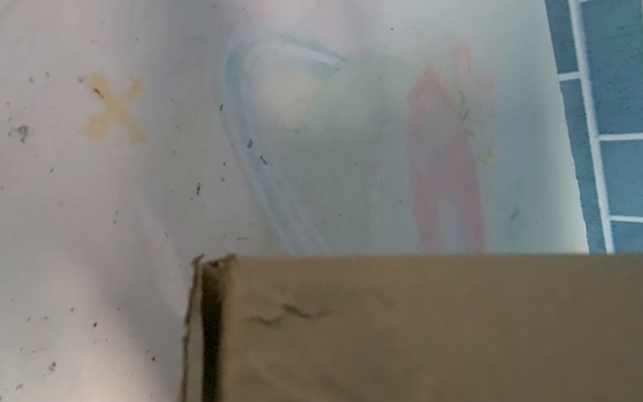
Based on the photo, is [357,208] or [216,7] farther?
[357,208]

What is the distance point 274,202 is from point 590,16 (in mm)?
357

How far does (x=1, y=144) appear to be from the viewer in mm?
100

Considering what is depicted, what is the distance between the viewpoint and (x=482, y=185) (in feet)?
1.089

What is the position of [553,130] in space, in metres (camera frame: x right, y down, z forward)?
(0.180, -0.052, 0.424)

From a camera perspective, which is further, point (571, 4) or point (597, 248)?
point (597, 248)

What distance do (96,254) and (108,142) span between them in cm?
3.3

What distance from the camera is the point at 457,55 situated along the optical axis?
296mm

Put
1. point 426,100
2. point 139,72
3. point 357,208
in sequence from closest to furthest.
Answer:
point 139,72 → point 357,208 → point 426,100

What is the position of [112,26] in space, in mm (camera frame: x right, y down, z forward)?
(-66, -51, 125)

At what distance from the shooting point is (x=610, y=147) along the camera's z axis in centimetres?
48.5

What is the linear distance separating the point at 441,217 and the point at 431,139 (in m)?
0.046

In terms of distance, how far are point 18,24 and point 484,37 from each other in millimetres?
287

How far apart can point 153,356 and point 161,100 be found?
8.3cm

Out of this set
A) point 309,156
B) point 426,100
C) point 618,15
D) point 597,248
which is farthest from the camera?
point 597,248

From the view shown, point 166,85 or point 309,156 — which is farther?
point 309,156

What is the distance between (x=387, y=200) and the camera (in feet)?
0.805

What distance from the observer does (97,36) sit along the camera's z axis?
0.398ft

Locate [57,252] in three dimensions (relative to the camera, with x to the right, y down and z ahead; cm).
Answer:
(-7.9, 1.4, 11.3)

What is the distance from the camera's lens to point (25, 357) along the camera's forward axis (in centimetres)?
10.6

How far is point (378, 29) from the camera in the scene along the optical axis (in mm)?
234

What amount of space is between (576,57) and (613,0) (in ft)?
0.156

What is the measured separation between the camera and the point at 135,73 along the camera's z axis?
13.1 cm
